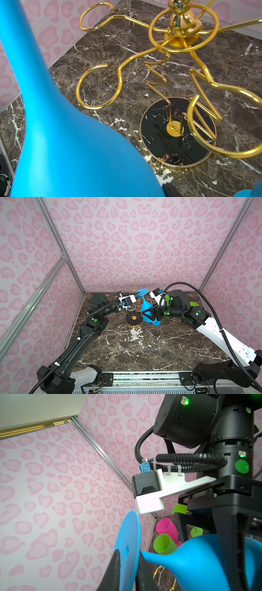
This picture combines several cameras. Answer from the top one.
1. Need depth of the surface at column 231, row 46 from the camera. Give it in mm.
542 millimeters.
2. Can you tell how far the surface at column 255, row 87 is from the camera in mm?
478 millimeters.
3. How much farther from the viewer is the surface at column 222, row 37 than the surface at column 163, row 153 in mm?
144 millimeters.
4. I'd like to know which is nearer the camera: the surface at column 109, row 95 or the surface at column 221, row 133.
The surface at column 221, row 133.
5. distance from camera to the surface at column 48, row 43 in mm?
669 millimeters.
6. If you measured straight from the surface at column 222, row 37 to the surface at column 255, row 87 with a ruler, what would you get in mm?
161 millimeters.
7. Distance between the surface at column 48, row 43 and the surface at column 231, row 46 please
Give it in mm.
609 millimeters.
